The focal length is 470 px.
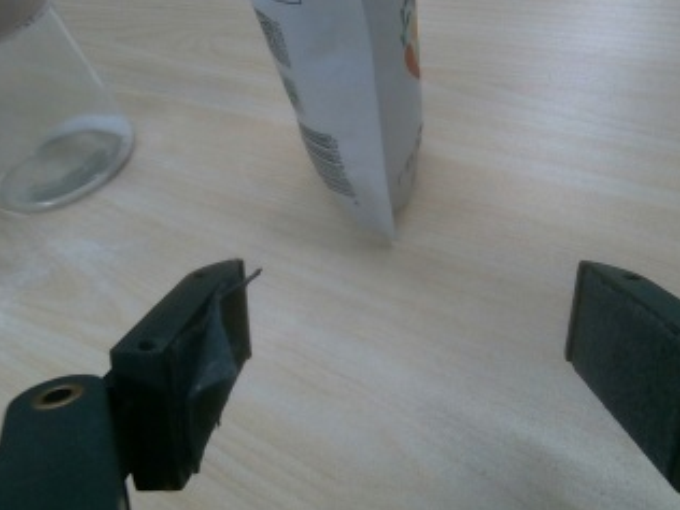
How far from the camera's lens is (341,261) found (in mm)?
186

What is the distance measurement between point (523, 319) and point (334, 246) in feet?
0.26

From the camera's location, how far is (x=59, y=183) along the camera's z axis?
0.757ft

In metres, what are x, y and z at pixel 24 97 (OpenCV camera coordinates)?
(-0.134, -0.067, 0.206)

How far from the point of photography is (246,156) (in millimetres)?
241

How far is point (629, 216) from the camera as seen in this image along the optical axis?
0.561 ft

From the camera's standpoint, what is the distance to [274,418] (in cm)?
15.1

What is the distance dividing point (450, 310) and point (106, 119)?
194 millimetres

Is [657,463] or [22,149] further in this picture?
[22,149]

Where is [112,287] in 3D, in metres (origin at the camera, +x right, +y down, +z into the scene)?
(-0.096, 0.014, 0.203)

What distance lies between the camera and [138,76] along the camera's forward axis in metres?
0.32

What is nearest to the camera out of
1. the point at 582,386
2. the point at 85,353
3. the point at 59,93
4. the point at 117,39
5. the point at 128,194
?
the point at 582,386

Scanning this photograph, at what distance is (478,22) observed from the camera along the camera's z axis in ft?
0.93

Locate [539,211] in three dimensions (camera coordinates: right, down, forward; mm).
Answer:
(79, -17, 181)

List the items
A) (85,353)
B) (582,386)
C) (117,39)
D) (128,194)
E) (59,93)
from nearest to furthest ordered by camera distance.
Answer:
1. (582,386)
2. (85,353)
3. (59,93)
4. (128,194)
5. (117,39)

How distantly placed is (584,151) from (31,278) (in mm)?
252

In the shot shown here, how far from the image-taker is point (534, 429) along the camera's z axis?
13.2 centimetres

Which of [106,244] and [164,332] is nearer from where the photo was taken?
[164,332]

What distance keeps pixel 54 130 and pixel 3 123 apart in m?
0.02

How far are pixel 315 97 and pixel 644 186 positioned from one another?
134mm

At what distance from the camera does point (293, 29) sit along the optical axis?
13.5cm

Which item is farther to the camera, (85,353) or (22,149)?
(22,149)

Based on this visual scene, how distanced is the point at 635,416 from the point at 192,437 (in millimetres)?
73
